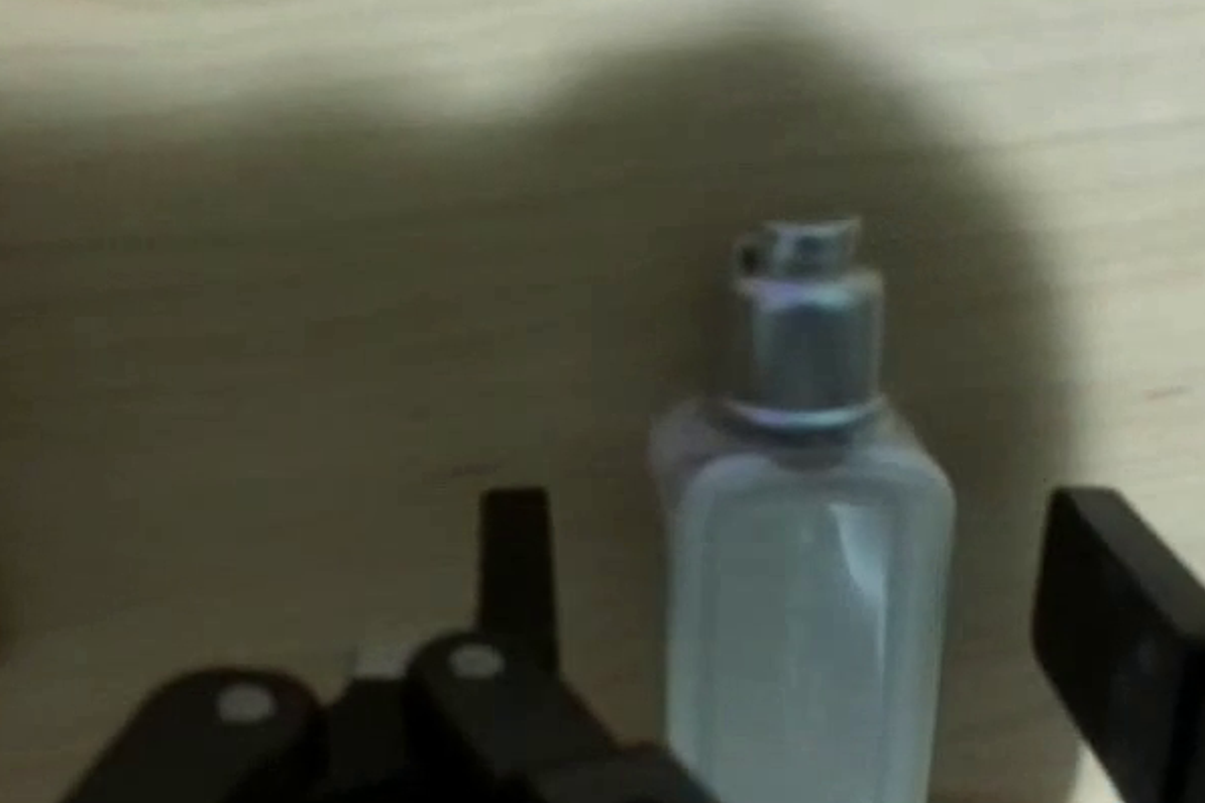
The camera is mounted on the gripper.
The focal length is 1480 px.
Move the silver cap at x=810, y=295, not the camera: which way, horizontally, gets it centred in the image?

left

which direction does the small white bottle at x=810, y=503 have to move sideways to be centered in the pic?

left

In this photo, which way must the silver cap at x=810, y=295 travel vertically to reach the small white bottle at x=810, y=503: up or down?

down

Is the silver cap at x=810, y=295 over 1 in across? Reply YES or NO.

NO

